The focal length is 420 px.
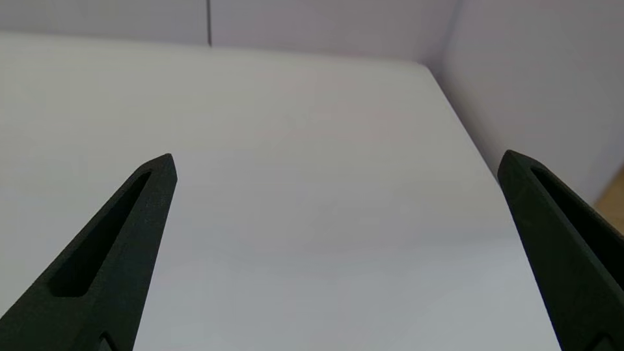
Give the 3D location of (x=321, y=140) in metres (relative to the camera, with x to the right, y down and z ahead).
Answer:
(0.011, -0.042, 0.520)

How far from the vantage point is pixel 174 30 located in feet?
2.22

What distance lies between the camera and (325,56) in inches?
28.38

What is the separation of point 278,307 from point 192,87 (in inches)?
14.60

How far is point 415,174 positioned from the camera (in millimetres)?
490

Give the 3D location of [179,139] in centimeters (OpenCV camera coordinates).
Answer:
(-15.5, -4.2, 48.8)

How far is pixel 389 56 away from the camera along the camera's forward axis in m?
0.74

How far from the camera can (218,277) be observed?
34.6 cm

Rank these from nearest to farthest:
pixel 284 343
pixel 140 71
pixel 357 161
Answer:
1. pixel 284 343
2. pixel 357 161
3. pixel 140 71

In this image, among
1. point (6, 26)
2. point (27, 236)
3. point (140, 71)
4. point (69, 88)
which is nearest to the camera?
point (27, 236)

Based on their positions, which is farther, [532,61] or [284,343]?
[532,61]

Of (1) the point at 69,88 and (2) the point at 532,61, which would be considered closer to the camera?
(2) the point at 532,61

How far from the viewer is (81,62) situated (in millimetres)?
607

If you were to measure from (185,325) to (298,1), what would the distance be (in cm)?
52.9

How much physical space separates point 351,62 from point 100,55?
15.65 inches

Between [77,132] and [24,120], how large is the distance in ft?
0.23

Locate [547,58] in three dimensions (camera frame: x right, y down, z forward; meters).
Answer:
(0.260, -0.129, 0.474)

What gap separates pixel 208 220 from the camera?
394mm

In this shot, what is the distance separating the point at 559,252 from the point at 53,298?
0.11 m

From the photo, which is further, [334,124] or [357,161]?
[334,124]

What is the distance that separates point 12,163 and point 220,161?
21.4 centimetres

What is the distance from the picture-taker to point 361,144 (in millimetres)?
525

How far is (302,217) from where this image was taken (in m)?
0.41
